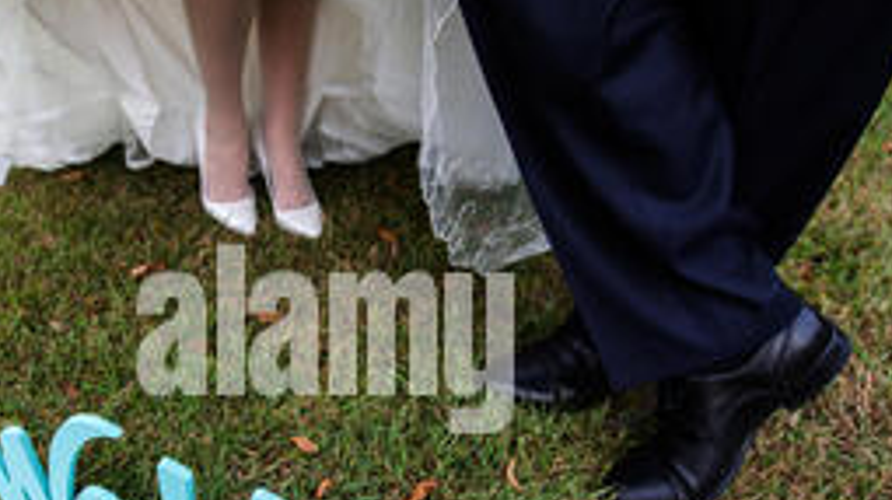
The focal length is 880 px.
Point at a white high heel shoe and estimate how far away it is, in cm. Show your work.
Pixel: (236, 208)
Edge pixels: (197, 117), (246, 236)
Size in the image = sqrt((246 - 197)^2 + (236 - 117)^2) = 129 px
True size: about 15.8 cm
Distance from the camera = focal length * true size / size in the image = 880 * 15.8 / 129 = 107.8 cm
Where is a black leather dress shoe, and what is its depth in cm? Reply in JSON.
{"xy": [725, 421], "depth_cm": 76.5}
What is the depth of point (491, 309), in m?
0.979
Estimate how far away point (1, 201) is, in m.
1.135
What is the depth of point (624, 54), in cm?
64.3
